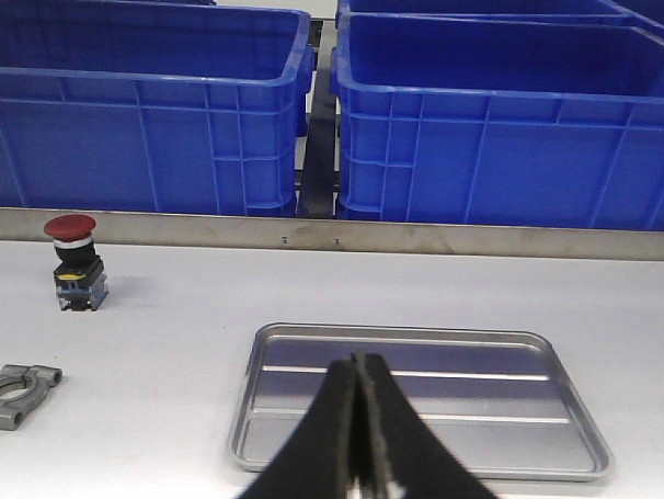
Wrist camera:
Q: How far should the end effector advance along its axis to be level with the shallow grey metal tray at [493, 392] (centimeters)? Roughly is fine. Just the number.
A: 23
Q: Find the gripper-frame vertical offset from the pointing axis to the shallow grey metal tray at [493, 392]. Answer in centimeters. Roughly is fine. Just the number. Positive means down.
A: 16
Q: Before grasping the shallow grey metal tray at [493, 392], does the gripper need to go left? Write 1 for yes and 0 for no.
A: 0
